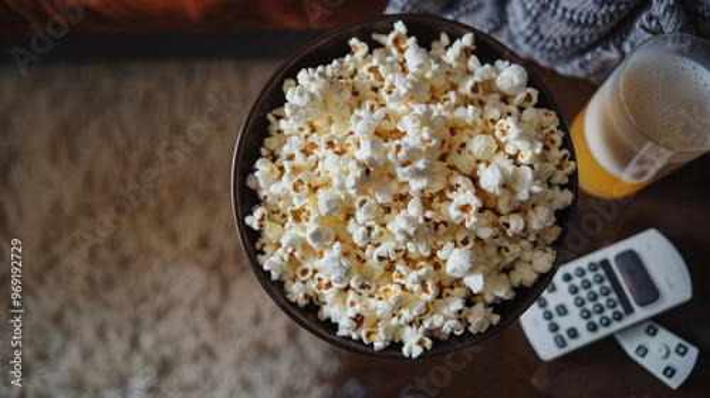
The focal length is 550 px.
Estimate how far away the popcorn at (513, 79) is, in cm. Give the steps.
Opposite edges: (495, 80), (527, 80)
Real size across the view ≈ 3.1 cm
Apparent size = 527 - 495 = 32 px
Distance = focal length · real size / apparent size = 550 · 3.1 / 32 = 53.3 cm
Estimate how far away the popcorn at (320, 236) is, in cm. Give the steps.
Opposite edges: (305, 236), (335, 236)
Real size across the view ≈ 2.7 cm
Apparent size = 335 - 305 = 30 px
Distance = focal length · real size / apparent size = 550 · 2.7 / 30 = 49.5 cm
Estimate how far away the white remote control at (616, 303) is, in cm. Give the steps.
Opposite edges: (521, 327), (682, 257)
Real size across the view ≈ 22.5 cm
Apparent size = √((682 - 521)² + (327 - 257)²) = 176 px
Distance = focal length · real size / apparent size = 550 · 22.5 / 176 = 70.3 cm
